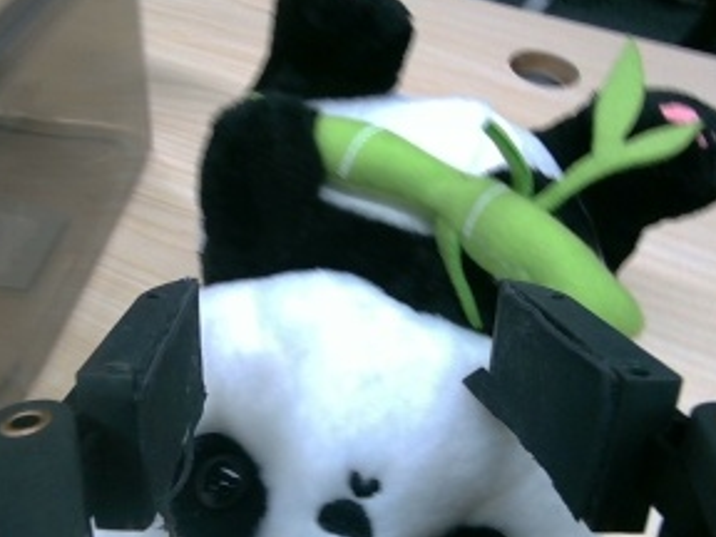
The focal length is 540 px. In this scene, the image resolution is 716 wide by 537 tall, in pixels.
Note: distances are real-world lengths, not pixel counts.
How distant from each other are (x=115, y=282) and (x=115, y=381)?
196mm

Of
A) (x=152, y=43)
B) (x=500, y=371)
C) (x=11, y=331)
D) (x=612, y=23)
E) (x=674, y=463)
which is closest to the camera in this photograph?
(x=674, y=463)

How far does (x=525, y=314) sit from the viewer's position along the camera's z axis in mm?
92

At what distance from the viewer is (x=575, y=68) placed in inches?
16.22

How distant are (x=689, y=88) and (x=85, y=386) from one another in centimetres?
46.0

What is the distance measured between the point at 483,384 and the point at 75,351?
0.574ft

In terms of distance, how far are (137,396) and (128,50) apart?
0.770ft

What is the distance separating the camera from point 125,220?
0.873 ft

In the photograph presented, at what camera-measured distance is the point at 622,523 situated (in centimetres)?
7.6

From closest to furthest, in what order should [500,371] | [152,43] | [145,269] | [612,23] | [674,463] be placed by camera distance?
[674,463]
[500,371]
[145,269]
[152,43]
[612,23]

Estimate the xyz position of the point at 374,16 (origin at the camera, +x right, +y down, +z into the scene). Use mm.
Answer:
(4, -77, 167)

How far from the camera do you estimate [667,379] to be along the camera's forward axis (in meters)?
0.071

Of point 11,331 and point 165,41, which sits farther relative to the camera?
point 165,41

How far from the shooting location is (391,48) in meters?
0.175

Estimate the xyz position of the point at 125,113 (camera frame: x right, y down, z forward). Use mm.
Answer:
(-115, -77, 257)

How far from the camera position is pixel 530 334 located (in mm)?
90

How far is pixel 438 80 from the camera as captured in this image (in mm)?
381

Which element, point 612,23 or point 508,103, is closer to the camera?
point 508,103

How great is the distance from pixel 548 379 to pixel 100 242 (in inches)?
8.90

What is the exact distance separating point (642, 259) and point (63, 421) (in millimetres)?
295

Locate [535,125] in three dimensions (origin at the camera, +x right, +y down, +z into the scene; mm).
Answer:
(112, -91, 361)

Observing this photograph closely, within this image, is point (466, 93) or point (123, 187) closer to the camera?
point (123, 187)

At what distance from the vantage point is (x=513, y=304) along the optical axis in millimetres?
95
